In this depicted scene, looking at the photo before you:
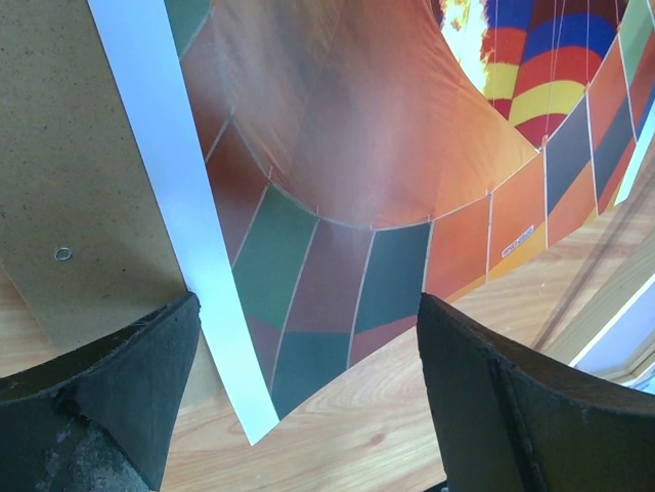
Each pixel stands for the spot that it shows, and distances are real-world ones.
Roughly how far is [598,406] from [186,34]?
11.5 cm

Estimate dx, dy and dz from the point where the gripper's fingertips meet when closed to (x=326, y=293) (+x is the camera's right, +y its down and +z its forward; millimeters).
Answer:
(8, 1, 39)

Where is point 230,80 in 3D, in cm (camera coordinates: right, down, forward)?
(-2.7, -4.6, 12.1)

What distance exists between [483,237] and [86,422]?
0.207 meters

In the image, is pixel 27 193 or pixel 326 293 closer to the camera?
pixel 27 193

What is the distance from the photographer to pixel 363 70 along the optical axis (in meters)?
0.143

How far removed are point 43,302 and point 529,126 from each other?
0.207 m

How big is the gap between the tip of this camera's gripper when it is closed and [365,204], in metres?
0.049

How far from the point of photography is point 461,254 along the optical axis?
0.233 m

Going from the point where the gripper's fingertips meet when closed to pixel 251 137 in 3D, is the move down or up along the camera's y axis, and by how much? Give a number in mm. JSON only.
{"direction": "up", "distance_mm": 52}

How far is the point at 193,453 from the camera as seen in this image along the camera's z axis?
19.8cm

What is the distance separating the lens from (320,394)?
23.2cm

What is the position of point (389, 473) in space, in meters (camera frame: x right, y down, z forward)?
(0.049, 0.179, 0.348)

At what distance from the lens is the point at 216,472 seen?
0.216m

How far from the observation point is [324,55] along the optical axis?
5.23 inches

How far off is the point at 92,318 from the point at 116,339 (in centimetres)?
4.5

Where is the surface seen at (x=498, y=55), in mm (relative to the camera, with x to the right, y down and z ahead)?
(66, -73, 172)

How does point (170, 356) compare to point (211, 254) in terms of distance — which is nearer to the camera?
point (170, 356)

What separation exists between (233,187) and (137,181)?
2.9 cm

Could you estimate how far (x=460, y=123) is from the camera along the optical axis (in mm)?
181

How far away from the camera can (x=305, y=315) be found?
0.188m

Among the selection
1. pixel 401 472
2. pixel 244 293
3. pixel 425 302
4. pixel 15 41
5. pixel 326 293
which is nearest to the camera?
pixel 15 41

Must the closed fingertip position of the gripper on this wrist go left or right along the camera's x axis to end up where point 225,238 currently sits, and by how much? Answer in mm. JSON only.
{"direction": "left", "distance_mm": 26}

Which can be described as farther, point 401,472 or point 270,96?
point 401,472

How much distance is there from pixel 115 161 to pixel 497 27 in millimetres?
141

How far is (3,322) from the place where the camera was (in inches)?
4.72

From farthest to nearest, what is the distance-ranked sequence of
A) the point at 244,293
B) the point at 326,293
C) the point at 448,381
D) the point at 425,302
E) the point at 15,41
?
the point at 326,293 → the point at 244,293 → the point at 425,302 → the point at 448,381 → the point at 15,41
